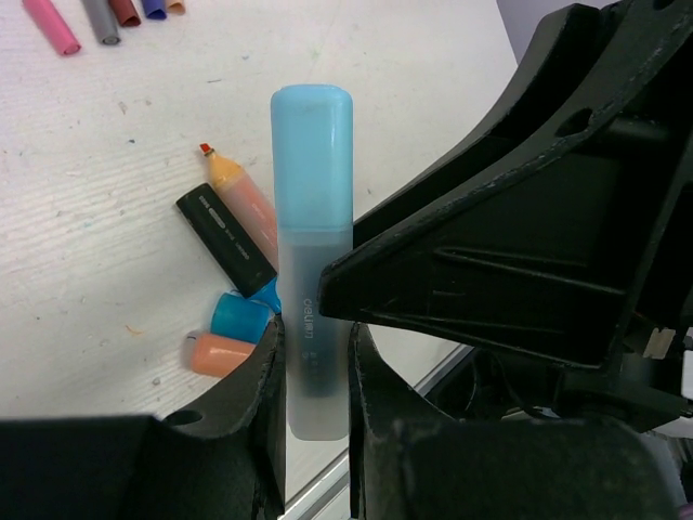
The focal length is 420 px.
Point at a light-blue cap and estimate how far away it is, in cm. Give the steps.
Location: (311, 114)
Edge pixels: (311, 85), (311, 230)
Size in pixels = 230 − 85 = 145 px
Actual size ≈ 4.1 cm
Depth = focal length × actual size ÷ size in pixels = 420 × 4.1 ÷ 145 = 11.9 cm
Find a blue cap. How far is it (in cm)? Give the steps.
Location: (239, 319)
Edge pixels: (234, 338), (246, 300)
Size in pixels = √((246 − 234)² + (338 − 300)²) = 40 px
Actual size ≈ 2.4 cm
Depth = focal length × actual size ÷ size in pixels = 420 × 2.4 ÷ 40 = 25.2 cm
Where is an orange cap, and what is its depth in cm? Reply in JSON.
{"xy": [218, 356], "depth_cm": 24.3}
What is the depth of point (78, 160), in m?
0.228
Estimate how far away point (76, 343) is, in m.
0.218
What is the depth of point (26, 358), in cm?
20.6
